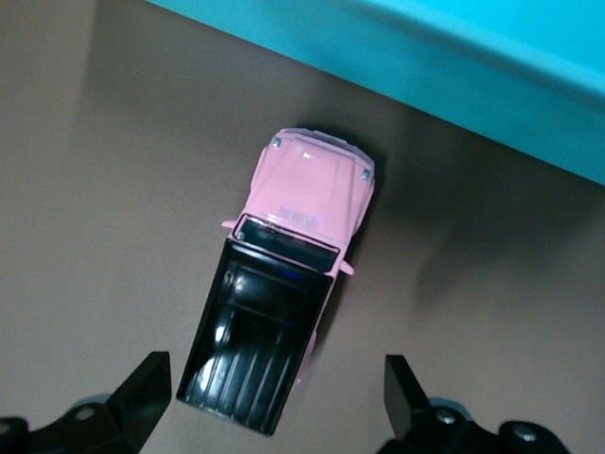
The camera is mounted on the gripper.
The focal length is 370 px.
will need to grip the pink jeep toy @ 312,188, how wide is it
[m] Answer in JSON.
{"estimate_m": 0.044}

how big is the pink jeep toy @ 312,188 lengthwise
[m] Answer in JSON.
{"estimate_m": 0.123}

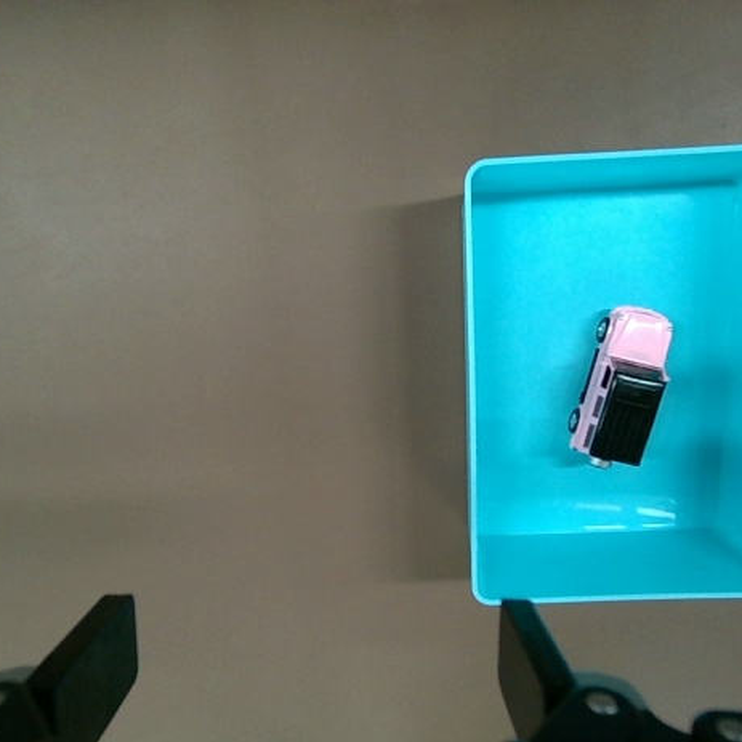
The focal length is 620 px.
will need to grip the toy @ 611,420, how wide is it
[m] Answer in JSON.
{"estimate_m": 0.059}

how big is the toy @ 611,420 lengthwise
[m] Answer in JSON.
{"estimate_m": 0.131}

